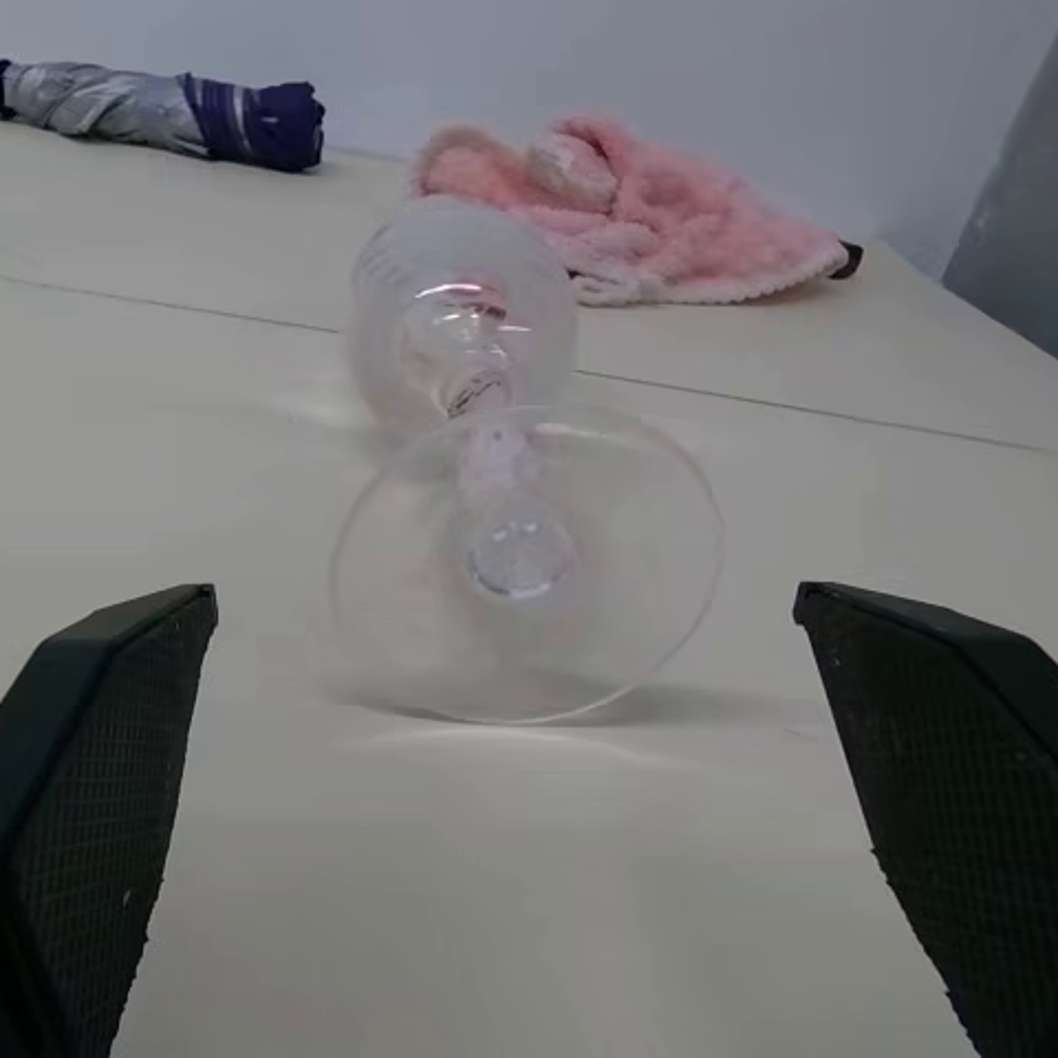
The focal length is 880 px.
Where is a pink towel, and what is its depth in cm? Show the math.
Pixel: (642, 221)
Edges: (430, 139), (776, 290)
Span in pixels = sqrt((776 - 430)^2 + (290 - 139)^2) = 378 px
Physical span ≈ 21.0 cm
Depth = focal length * physical span / span in pixels = 880 * 21.0 / 378 = 48.9 cm
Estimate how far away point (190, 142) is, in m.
0.57
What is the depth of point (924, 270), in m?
0.72
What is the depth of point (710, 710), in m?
0.18
